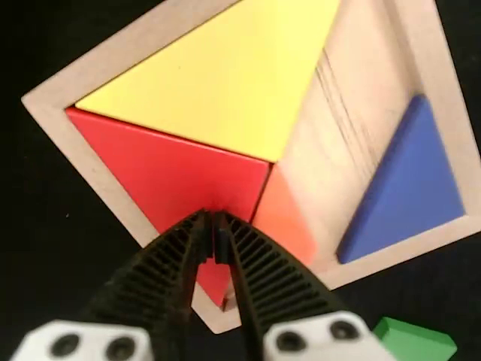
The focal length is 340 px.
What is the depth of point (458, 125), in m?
0.109
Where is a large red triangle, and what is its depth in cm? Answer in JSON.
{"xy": [164, 169], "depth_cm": 11.4}
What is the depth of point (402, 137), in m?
0.111
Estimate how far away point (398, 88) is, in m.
0.108
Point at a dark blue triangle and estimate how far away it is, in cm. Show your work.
Pixel: (409, 185)
Opposite edges: (374, 175), (457, 217)
Size in the image = sqrt((457 - 374)^2 + (217 - 175)^2) = 93 px
Real size ≈ 3.5 cm
Depth = focal length * real size / size in the image = 340 * 3.5 / 93 = 12.8 cm
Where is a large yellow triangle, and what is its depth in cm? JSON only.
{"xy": [225, 83], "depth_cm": 10.1}
